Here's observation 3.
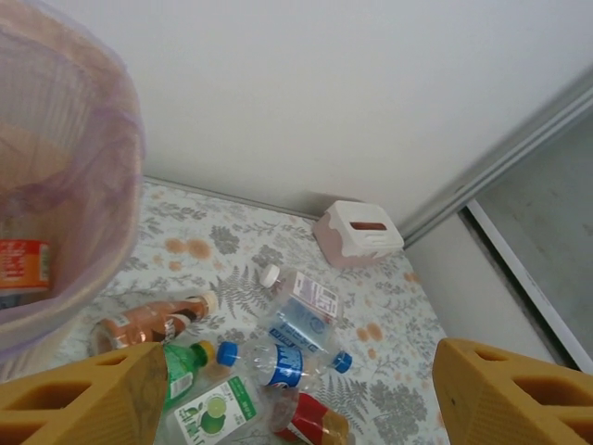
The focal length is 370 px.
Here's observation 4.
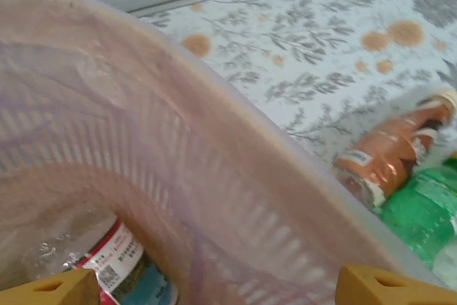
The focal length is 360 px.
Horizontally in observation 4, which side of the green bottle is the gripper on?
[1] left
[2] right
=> 1
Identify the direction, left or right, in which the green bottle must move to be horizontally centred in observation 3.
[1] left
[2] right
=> 2
